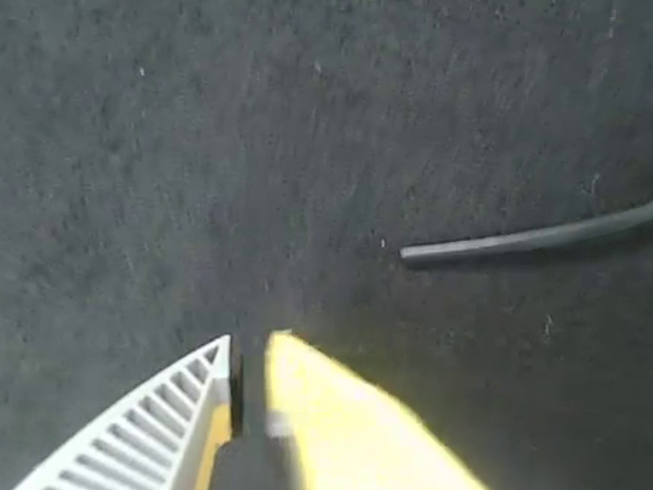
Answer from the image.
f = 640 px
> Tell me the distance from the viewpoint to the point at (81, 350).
16.2cm
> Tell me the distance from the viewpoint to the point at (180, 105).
16.4cm
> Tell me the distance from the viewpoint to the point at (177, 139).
16.4cm
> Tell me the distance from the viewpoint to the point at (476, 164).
16.7cm
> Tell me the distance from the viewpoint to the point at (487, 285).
16.7cm
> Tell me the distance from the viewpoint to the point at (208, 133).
16.4cm
